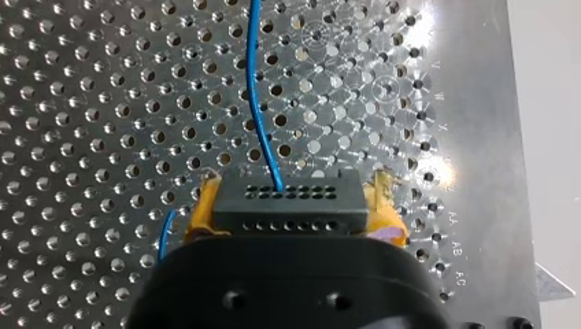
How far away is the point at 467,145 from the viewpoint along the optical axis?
0.266 metres

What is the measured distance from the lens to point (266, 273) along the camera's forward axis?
0.251 feet

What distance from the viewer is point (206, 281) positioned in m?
0.075

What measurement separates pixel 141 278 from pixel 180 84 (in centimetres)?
13.2

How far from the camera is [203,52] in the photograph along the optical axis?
266 millimetres

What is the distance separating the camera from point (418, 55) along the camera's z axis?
0.867 ft

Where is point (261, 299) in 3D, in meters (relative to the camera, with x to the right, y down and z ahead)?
(-0.005, 0.023, 0.072)

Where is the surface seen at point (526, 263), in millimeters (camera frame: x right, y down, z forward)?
(155, 62, 269)

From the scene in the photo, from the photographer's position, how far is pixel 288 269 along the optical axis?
3.05 inches

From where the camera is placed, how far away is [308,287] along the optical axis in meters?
0.074

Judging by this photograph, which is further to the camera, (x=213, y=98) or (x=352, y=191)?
(x=213, y=98)

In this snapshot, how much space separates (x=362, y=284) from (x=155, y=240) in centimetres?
22.5

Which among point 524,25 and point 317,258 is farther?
point 524,25

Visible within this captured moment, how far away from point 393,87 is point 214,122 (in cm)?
11.9

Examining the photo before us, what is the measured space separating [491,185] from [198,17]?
0.218 m

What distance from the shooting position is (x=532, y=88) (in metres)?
0.272

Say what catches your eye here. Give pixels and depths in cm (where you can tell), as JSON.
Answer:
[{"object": "black connector", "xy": [287, 199], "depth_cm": 11.2}, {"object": "blue cable", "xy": [252, 88]}]
